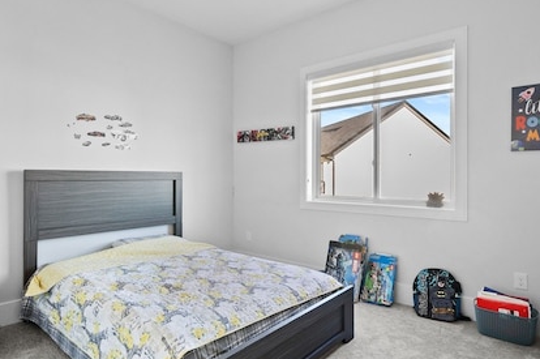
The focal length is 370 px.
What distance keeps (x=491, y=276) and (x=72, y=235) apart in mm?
3396

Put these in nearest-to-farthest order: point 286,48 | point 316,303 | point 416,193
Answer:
1. point 316,303
2. point 416,193
3. point 286,48

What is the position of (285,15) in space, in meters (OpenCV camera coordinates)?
(0.15, -1.73, 3.92)

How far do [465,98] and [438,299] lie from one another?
163 centimetres

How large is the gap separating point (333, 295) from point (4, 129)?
8.92ft

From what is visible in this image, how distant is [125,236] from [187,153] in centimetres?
117

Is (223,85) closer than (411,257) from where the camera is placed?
No

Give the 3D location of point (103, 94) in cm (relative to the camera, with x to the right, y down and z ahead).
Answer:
(-155, -79, 336)

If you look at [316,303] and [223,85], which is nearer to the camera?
[316,303]

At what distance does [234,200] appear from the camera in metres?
4.74

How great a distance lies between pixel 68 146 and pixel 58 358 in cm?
168

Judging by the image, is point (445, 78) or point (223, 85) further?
point (223, 85)

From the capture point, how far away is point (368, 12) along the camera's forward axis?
3.58 metres

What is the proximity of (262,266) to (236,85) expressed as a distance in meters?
2.71

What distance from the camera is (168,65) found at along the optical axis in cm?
396

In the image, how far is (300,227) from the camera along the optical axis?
412cm

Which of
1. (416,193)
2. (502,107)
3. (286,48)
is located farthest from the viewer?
(286,48)

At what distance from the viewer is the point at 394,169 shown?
12.0 feet

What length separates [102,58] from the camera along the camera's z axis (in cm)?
335

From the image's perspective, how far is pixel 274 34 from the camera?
432 cm

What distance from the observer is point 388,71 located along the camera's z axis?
3.59 m

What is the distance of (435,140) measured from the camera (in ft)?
11.3

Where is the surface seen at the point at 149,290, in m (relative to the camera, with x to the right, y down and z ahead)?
(-0.72, 0.65, 2.15)
